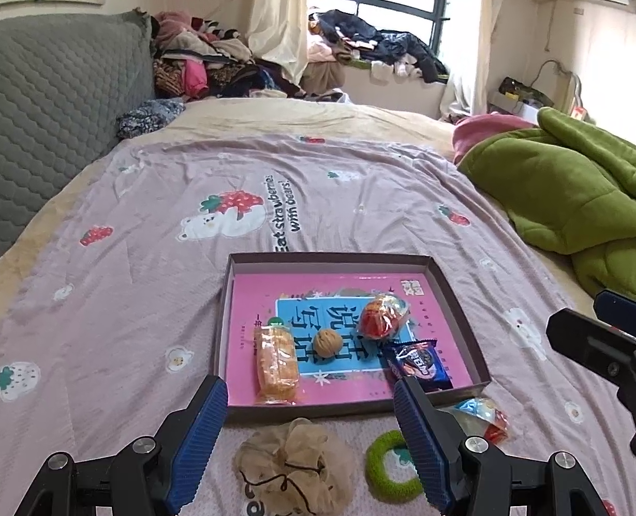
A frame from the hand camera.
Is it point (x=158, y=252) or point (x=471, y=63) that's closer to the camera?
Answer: point (x=158, y=252)
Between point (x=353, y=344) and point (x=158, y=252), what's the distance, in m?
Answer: ~0.32 m
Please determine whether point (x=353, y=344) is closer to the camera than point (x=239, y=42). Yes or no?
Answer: yes
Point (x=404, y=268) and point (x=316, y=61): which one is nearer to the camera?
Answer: point (x=404, y=268)
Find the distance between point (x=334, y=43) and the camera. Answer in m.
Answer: ~2.29 m
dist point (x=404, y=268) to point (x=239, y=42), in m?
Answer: ~2.01 m
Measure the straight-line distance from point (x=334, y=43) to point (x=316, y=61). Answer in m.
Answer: ~0.32 m
